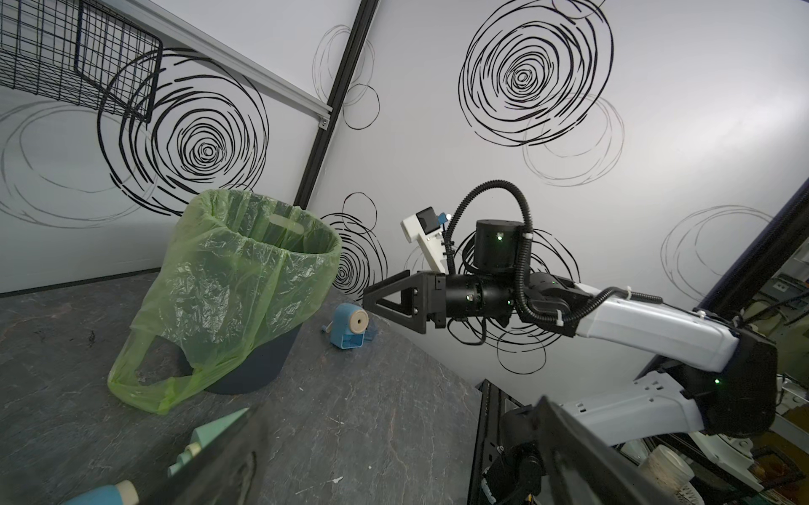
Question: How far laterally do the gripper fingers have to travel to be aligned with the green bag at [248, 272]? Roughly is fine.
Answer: left 7 in

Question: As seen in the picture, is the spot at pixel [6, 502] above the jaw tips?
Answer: no

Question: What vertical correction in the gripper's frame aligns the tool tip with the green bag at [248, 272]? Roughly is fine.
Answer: down 3 in

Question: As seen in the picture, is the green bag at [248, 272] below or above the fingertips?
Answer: above

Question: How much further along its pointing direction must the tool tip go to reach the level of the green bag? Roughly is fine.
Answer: 9 in

